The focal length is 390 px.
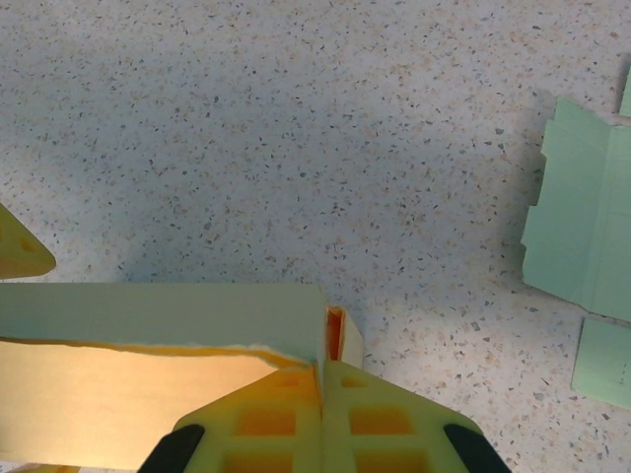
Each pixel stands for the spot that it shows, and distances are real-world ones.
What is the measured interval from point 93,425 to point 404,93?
0.213m

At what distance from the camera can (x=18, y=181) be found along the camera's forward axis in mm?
257

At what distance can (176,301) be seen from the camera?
9.8 cm

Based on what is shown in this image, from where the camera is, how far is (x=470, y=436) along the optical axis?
0.060 metres

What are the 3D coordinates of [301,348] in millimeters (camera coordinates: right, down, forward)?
(-4, 24, 86)

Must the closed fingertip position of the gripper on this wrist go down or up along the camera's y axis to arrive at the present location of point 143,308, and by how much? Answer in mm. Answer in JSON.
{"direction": "up", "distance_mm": 17}

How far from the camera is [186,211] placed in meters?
0.229

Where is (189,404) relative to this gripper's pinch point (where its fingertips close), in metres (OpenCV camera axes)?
(-0.035, 0.009, 0.008)

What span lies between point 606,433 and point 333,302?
0.439 feet

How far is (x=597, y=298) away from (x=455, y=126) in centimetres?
11.2

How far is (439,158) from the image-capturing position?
211 mm

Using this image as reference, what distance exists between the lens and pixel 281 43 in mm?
247

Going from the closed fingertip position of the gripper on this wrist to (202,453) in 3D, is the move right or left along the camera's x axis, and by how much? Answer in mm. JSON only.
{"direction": "left", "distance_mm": 18}

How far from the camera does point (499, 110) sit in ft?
0.695

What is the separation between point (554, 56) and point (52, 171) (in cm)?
31.6

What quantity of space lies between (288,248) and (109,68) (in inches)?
7.38

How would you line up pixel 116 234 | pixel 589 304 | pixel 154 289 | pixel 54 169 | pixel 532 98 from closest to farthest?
pixel 154 289 < pixel 589 304 < pixel 532 98 < pixel 116 234 < pixel 54 169

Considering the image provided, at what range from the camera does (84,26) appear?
0.281 m

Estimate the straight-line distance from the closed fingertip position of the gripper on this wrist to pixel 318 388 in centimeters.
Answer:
1.8

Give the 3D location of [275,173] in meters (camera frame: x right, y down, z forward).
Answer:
(-0.024, -0.039, 0.226)

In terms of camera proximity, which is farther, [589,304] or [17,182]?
[17,182]

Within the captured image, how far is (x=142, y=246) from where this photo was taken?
229 millimetres

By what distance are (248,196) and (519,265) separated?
149 mm

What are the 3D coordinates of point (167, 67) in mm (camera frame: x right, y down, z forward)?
(-101, -117, 258)

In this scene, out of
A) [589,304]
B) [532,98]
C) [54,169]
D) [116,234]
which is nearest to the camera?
[589,304]

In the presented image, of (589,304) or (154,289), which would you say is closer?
(154,289)

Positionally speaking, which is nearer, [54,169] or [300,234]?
[300,234]
